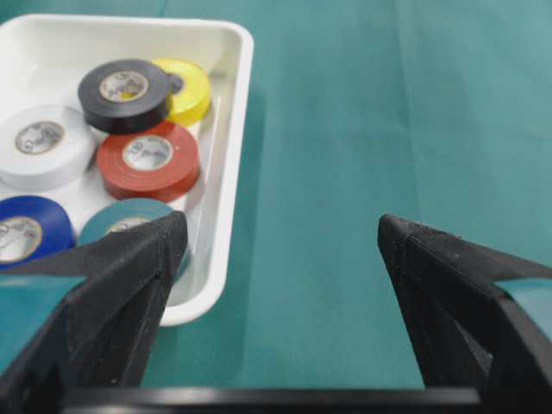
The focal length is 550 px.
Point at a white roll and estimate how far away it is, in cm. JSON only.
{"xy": [48, 142], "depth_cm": 41.6}
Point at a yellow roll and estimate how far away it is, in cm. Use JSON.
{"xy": [191, 86], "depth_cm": 45.8}
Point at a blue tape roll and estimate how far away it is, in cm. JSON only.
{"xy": [35, 224], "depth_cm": 37.1}
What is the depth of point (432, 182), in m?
0.426
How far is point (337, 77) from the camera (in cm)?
50.7
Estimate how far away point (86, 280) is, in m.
0.103
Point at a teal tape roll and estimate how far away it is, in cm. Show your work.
Location: (129, 213)
Endpoints: (82, 230), (160, 201)
Size in the image = √((160 − 82)² + (230 − 201)²) = 83 px
Physical size ≈ 5.5 cm
Depth = focal length × physical size / size in the image = 550 × 5.5 / 83 = 36.4 cm
